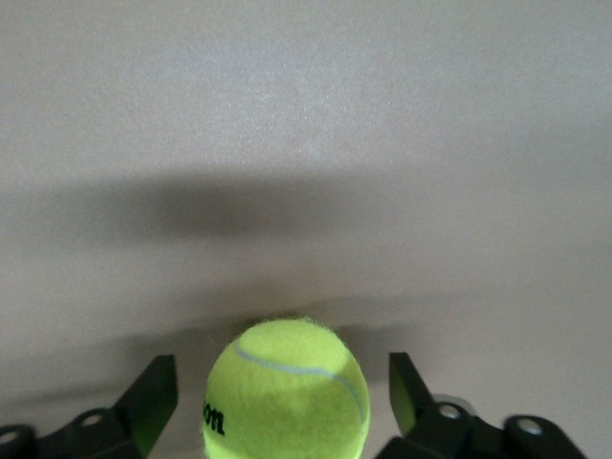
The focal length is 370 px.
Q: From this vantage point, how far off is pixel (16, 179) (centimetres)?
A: Around 15.0 cm.
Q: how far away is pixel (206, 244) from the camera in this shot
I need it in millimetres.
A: Around 165 mm.
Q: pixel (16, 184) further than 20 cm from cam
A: No.
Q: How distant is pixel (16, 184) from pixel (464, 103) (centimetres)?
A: Around 19.5 cm.
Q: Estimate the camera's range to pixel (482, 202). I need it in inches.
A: Around 7.0 in.
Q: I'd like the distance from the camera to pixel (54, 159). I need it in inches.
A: Around 5.9 in.
